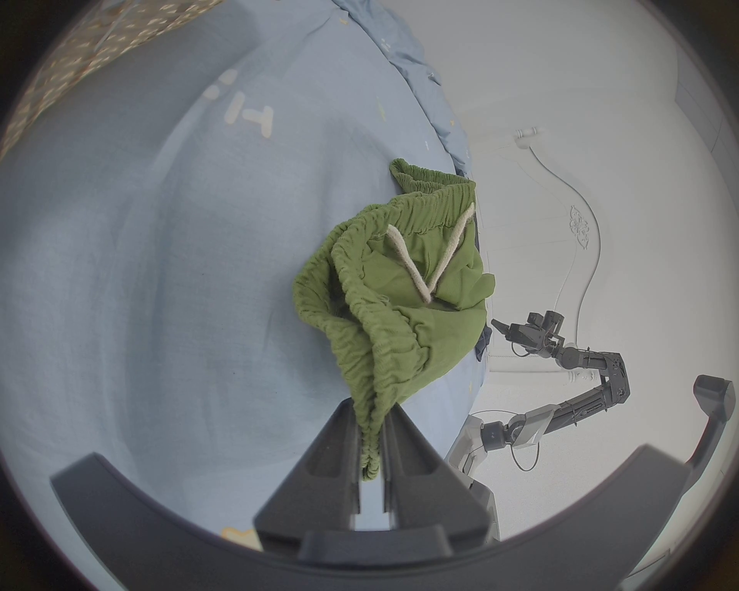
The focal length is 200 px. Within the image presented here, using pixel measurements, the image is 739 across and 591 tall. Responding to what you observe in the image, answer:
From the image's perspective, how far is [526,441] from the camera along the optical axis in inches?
14.74

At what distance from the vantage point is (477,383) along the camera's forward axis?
2.153 feet

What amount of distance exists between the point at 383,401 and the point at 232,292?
7.8 centimetres

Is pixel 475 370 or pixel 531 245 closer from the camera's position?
pixel 475 370

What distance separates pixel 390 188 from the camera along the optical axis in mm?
205

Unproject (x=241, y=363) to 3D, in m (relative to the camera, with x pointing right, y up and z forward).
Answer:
(-0.057, -0.030, 0.078)

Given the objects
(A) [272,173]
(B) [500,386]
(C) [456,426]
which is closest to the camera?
(A) [272,173]

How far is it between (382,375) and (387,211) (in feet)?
0.300

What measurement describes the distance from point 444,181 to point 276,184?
15.0 centimetres

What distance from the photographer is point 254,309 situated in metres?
0.086

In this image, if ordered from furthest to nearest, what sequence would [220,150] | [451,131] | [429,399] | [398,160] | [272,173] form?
[451,131], [429,399], [398,160], [272,173], [220,150]

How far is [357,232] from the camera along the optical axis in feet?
0.363

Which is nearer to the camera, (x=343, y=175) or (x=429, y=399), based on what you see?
(x=343, y=175)

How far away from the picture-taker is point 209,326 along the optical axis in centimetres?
6.8

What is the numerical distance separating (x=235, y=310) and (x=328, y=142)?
5.44 inches

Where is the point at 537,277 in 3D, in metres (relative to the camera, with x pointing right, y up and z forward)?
(0.804, 0.086, 0.776)

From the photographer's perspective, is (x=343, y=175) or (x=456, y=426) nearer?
(x=343, y=175)

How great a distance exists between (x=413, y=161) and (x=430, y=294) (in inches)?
9.85

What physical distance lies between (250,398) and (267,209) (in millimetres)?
94

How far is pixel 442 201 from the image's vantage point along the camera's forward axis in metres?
0.125

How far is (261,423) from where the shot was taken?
80mm

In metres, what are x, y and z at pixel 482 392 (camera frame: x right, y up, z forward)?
(0.488, -0.413, 0.736)

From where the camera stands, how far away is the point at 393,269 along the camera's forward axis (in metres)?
0.143
